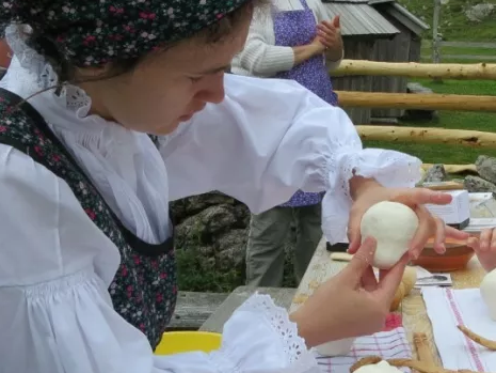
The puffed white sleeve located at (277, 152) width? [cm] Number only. 18.5
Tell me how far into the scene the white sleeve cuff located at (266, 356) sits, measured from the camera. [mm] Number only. 985
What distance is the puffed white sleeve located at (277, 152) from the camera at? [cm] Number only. 128.9
